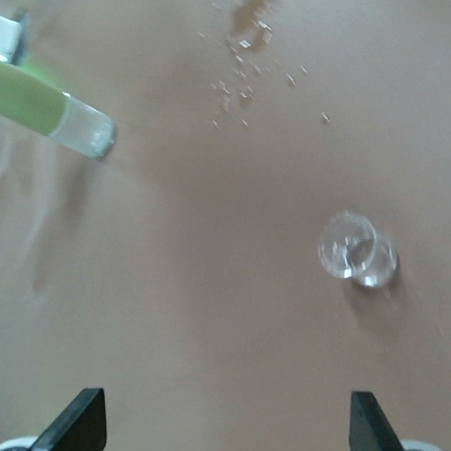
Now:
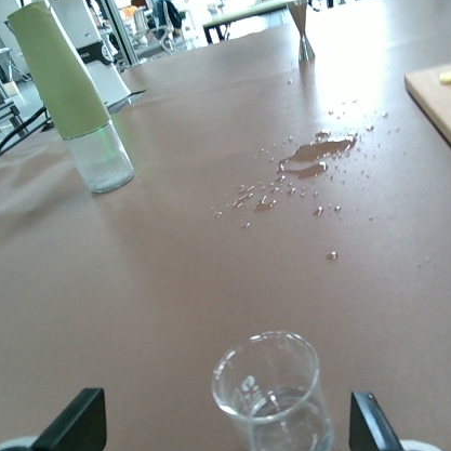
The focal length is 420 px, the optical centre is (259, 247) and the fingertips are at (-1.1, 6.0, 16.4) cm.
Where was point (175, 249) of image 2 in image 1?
[208, 172]
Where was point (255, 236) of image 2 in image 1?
[258, 130]
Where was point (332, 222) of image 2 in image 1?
[307, 87]
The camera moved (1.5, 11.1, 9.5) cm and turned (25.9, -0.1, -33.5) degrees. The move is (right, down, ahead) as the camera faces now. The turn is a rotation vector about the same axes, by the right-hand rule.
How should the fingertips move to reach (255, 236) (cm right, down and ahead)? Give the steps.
In image 1: (258, 130)
Lens distortion: small
With the camera's turn undone = (258, 130) rotated by (-25.9, 0.1, 33.5) degrees = (268, 332)
Shift in y = 332 − 236 = 96 px
Pixels from centre = 332 − 247 = 85 px
Depth = (focal length × move down − pixels from centre × move ahead) ÷ shift = (420 × 11.1 − 85 × 9.5) ÷ 96 = (4662 − 807.5) ÷ 96 = 3854.5 ÷ 96 = 40.2 cm
Right of the camera = (x − centre x) × depth ÷ focal length = (255 − 259) × 40.2 ÷ 420 = -0.4 cm
Down from the camera = (y − centre y) × depth ÷ focal length = (236 − 247) × 40.2 ÷ 420 = -1.1 cm
Offset = (right, down, depth) − fingertips = (-0.4, -1.1, 40.2) − (-1.1, 6.0, 16.4) = (0.7, -7.1, 23.8) cm
Between the fingers? no
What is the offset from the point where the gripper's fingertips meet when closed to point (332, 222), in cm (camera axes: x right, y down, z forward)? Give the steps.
In image 1: (307, 87)
Lens distortion: small
With the camera's turn undone = (307, 87) rotated by (-25.9, 0.1, 33.5) degrees = (329, 324)
Shift in y = 324 − 222 = 102 px
Pixels from centre = 324 − 247 = 77 px
Depth = (focal length × move down − pixels from centre × move ahead) ÷ shift = (420 × 11.1 − 77 × 9.5) ÷ 102 = (4662 − 731.5) ÷ 102 = 3930.5 ÷ 102 = 38.5 cm
Right of the camera = (x − centre x) × depth ÷ focal length = (332 − 259) × 38.5 ÷ 420 = 6.7 cm
Down from the camera = (y − centre y) × depth ÷ focal length = (222 − 247) × 38.5 ÷ 420 = -2.3 cm
Offset = (right, down, depth) − fingertips = (6.7, -2.3, 38.5) − (-1.1, 6.0, 16.4) = (7.8, -8.3, 22.1) cm
Between the fingers? no
